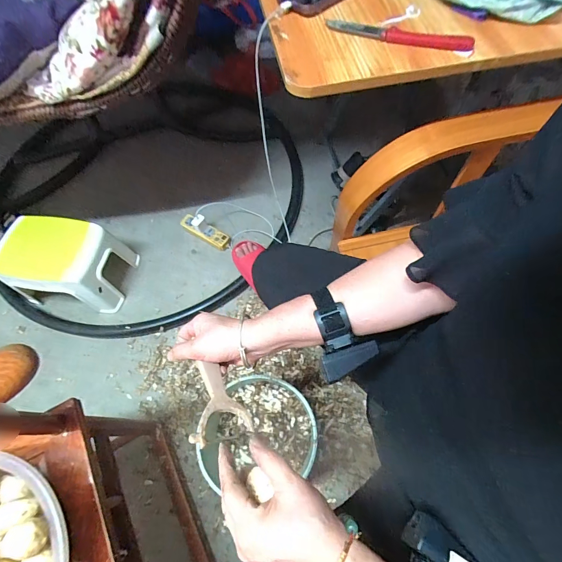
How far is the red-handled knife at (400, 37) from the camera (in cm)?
44.2
